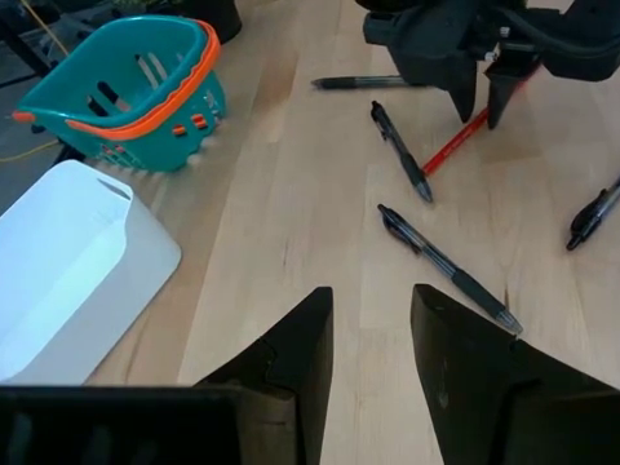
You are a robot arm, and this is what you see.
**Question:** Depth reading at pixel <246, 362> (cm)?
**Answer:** 6.7 centimeters.

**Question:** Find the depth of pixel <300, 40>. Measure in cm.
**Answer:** 54.0 centimeters.

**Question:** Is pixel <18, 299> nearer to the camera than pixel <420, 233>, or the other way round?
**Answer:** Pixel <420, 233>.

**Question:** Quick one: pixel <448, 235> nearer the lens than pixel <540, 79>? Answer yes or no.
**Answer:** Yes.

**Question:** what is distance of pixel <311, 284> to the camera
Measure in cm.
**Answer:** 32.3 centimeters.

